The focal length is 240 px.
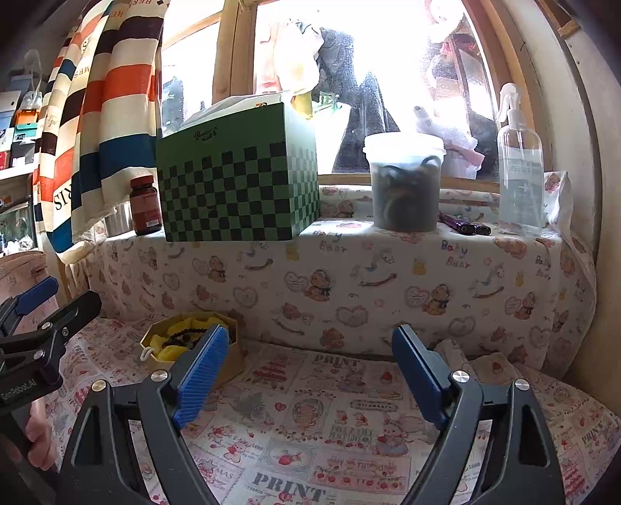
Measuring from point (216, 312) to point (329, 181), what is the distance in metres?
0.265

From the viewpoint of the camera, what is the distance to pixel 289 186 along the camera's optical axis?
0.687 feet

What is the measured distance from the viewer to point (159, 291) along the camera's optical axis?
334 millimetres

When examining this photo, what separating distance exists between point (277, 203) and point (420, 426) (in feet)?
0.790

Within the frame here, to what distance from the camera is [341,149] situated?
0.674 m

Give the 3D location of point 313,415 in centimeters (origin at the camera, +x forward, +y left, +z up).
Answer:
(18.3, -0.2, -13.8)

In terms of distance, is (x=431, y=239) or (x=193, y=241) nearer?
(x=431, y=239)

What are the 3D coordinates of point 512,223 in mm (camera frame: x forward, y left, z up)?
(228, -268, 51)

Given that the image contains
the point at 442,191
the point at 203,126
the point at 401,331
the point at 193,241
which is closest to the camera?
the point at 401,331

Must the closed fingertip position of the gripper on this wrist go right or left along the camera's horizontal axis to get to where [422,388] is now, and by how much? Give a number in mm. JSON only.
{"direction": "right", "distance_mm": 40}

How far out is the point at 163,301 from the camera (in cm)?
33.8

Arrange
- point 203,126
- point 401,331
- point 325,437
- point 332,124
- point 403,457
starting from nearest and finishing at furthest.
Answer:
point 401,331 < point 403,457 < point 325,437 < point 203,126 < point 332,124

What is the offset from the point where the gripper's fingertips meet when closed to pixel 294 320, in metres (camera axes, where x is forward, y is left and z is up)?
(0.153, 0.021, -0.034)

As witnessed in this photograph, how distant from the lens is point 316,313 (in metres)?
0.270

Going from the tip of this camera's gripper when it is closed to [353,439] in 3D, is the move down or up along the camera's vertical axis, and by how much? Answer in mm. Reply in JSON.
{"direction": "down", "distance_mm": 108}

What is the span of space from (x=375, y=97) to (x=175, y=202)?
0.654m

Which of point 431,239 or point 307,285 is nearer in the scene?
point 431,239

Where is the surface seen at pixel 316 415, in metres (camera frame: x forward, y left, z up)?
(0.182, -0.006, -0.137)

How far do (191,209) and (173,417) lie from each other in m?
0.235

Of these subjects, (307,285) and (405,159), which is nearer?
(405,159)

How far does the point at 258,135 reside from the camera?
0.639 feet

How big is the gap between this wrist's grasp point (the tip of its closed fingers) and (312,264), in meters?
0.127

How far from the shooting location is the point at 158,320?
1.140ft

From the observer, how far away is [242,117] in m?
0.191

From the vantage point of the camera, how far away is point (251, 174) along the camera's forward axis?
21.0cm

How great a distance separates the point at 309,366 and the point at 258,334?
0.287 feet

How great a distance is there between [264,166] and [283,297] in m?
0.148
